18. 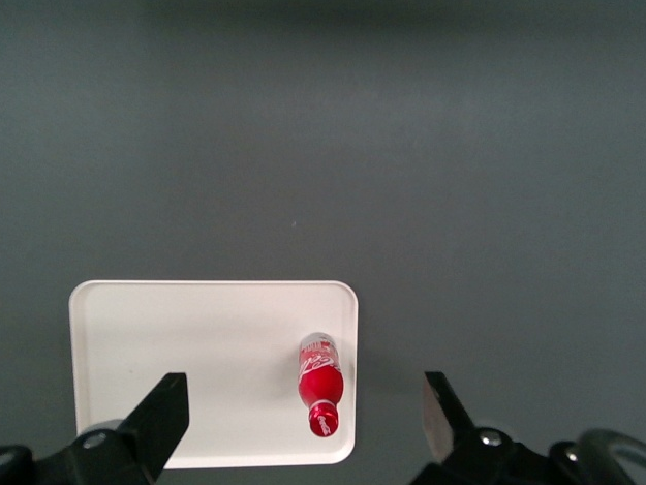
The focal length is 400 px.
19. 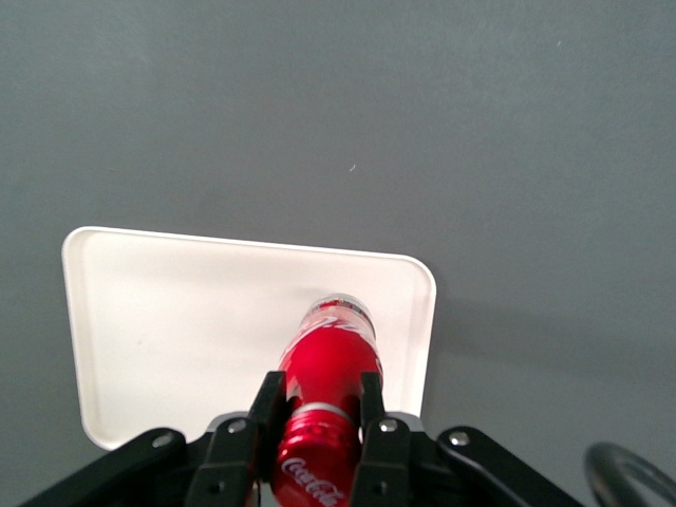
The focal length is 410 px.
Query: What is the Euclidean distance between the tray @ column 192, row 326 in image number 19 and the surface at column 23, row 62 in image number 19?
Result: 29.7 centimetres
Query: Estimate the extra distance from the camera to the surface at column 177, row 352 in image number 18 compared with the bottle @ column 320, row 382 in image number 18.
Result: 10.4 centimetres
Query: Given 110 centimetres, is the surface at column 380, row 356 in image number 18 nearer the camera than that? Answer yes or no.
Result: yes
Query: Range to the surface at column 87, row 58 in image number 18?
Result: 49.4 centimetres
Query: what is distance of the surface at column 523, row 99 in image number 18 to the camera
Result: 53.3 centimetres
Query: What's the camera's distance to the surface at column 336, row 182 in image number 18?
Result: 52.9 centimetres
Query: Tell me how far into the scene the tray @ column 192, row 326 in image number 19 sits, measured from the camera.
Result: 42.9 centimetres
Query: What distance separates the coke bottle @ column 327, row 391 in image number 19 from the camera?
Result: 14.3 centimetres
